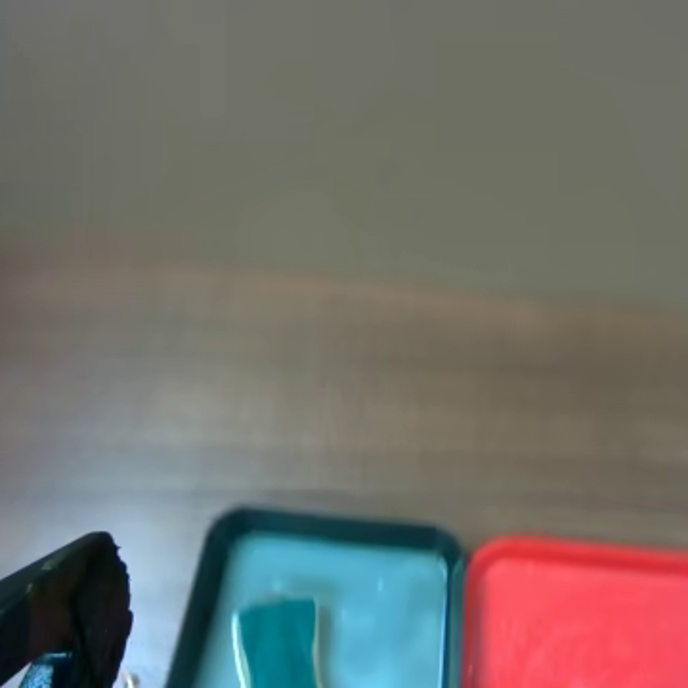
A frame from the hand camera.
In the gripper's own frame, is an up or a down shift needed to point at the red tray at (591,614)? Down.
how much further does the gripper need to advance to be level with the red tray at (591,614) 26.1 centimeters.
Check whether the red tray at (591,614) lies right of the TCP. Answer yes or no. yes
